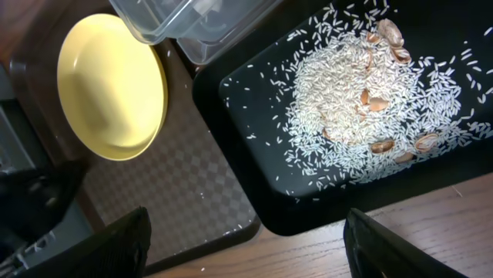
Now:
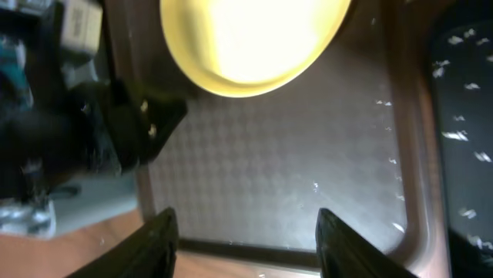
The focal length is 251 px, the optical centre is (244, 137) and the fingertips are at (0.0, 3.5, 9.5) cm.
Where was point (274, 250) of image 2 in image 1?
[201, 246]
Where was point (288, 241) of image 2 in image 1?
[205, 237]
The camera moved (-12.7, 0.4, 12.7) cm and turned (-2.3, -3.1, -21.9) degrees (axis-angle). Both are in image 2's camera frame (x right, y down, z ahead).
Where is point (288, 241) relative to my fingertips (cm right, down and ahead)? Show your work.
Same point in image 1: (205, 237)
Lens distortion: small
Corrected for the turn = (205, 237) rotated by (2.3, 3.1, 21.9) degrees = (187, 206)
Shift in x = 187 - 288 = -101 px
Pixels from centre = 187 - 244 = -57 px
Depth = (focal length * move right - pixels from centre * move ahead) / shift = (251 * (-12.7) - (-57) * 12.7) / (-101) = (-3187.7 - (-723.9)) / (-101) = -2463.8 / (-101) = 24.4 cm
Right of the camera = (x - centre x) * depth / focal length = (288 - 244) * 24.4 / 251 = 4.3 cm
Down from the camera = (y - centre y) * depth / focal length = (241 - 137) * 24.4 / 251 = 10.1 cm
Offset = (right, down, depth) - fingertips = (4.3, 10.1, 24.4) - (0.0, 3.5, 9.5) = (4.3, 6.6, 14.9) cm
Between the fingers? no
